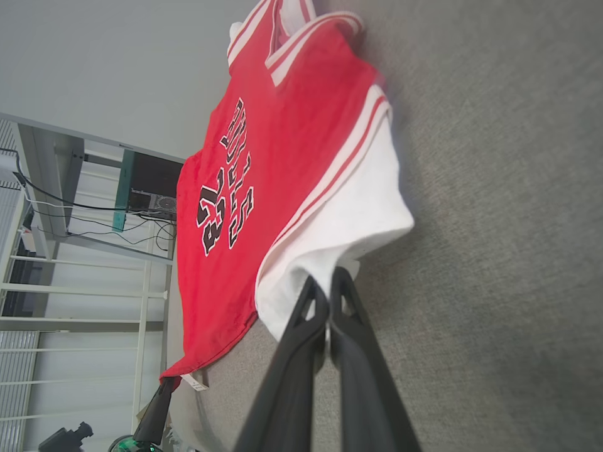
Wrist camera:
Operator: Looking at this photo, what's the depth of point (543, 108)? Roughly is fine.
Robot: 9cm
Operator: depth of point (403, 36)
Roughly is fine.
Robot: 14cm
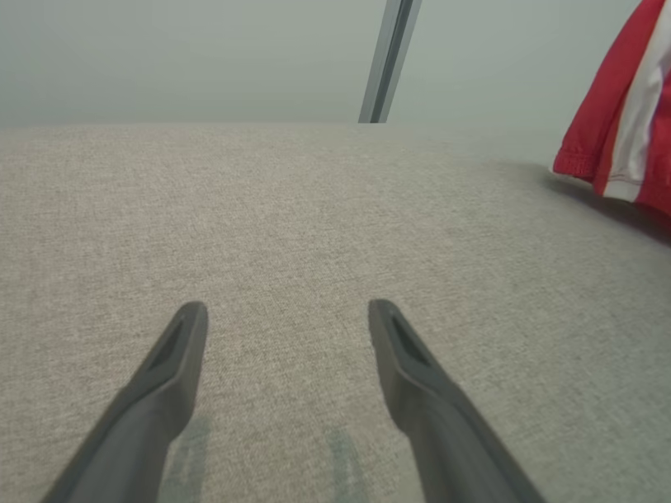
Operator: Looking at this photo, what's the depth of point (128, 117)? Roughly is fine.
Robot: 59cm
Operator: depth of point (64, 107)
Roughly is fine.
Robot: 54cm
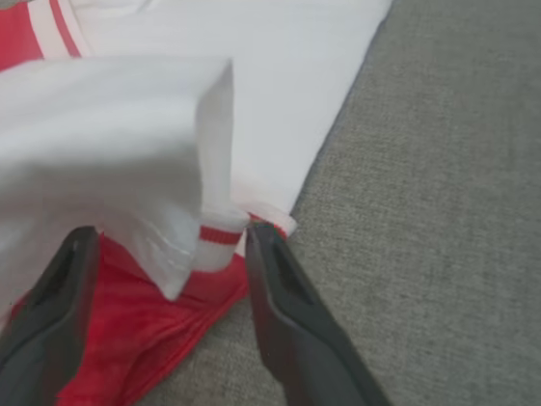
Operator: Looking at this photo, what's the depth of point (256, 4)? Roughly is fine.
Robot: 20cm
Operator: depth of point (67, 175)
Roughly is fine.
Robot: 8cm
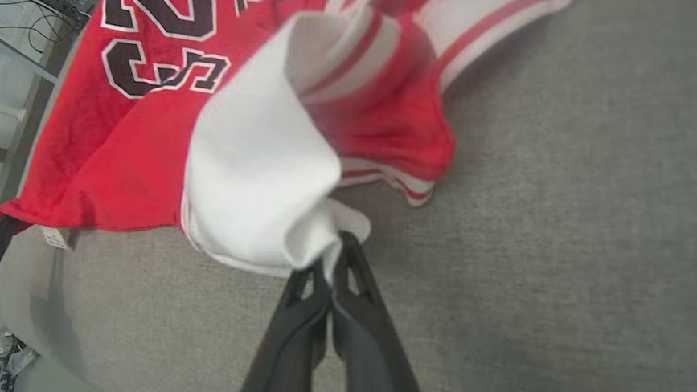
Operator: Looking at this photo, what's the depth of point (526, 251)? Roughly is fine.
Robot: 12cm
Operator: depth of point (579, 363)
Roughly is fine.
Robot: 10cm
